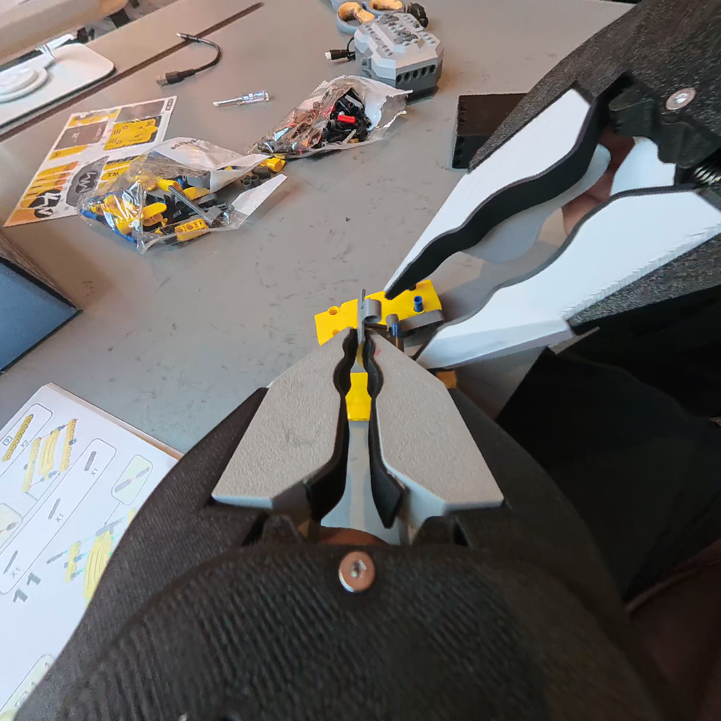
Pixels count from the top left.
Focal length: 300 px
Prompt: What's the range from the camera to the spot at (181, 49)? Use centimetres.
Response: 40.9 centimetres

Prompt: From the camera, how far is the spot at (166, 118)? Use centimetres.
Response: 32.9 centimetres

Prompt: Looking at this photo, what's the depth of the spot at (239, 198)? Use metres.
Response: 0.235 metres

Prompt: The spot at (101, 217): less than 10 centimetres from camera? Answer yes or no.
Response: no

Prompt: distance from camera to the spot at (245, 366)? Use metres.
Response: 0.183 metres

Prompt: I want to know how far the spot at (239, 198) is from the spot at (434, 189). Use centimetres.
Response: 15.2 centimetres

